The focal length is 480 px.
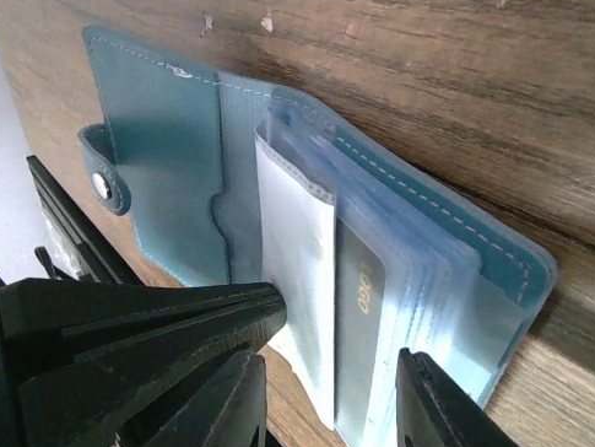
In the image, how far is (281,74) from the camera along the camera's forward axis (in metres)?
0.13

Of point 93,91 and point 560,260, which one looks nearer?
point 560,260

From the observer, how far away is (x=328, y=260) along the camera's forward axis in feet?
0.38

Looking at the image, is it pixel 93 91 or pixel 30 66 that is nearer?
pixel 93 91

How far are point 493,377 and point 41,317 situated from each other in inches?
4.45

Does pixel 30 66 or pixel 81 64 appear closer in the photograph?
pixel 81 64

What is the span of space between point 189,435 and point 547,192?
69 mm

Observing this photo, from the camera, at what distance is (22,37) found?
0.38 metres

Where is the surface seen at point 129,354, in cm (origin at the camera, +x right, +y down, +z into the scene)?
(-4.4, 3.5, 13.0)

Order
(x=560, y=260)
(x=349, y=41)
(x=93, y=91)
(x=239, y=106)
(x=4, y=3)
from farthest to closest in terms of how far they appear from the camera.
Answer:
(x=4, y=3), (x=93, y=91), (x=239, y=106), (x=349, y=41), (x=560, y=260)

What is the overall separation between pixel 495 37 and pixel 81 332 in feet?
0.41

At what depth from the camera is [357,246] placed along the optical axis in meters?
0.10

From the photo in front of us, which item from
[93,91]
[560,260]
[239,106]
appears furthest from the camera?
[93,91]

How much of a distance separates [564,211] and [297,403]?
15.5 centimetres

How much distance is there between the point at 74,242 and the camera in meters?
0.53

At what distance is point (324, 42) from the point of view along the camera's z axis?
113mm

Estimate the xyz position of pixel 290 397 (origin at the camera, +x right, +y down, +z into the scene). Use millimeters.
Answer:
(-3, 75, 210)

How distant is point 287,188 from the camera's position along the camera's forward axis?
0.389 feet

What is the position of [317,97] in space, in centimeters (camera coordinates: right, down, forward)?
(0.5, -3.2, 12.2)

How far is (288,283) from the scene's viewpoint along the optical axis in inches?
5.78

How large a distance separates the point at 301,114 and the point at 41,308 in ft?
0.28

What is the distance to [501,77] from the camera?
0.08 m
